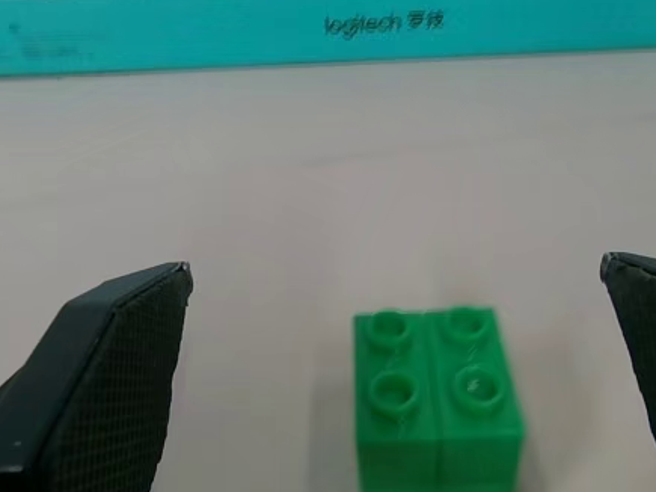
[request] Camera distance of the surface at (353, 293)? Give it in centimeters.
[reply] 17.4 centimeters.
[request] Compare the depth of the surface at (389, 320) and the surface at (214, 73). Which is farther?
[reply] The surface at (214, 73).
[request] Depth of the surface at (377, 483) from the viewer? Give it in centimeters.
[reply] 11.2 centimeters.
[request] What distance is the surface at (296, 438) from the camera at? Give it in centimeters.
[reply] 13.9 centimeters.
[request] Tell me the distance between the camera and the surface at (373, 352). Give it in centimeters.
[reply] 12.0 centimeters.
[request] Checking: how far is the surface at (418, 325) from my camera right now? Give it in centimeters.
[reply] 12.3 centimeters.
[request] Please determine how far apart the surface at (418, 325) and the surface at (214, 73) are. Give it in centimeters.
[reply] 22.9 centimeters.
